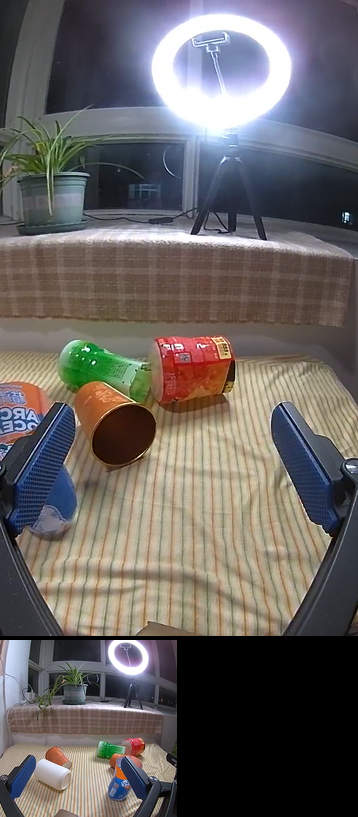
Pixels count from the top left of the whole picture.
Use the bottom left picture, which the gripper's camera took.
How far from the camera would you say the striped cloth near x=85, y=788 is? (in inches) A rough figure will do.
11 in

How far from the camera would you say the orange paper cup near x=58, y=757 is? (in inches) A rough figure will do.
13 in

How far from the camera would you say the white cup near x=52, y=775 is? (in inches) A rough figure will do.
9 in

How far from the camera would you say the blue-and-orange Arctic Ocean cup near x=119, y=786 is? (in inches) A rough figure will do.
8 in

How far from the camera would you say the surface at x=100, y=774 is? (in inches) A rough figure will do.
13 in

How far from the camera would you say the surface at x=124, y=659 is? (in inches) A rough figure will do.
19 in

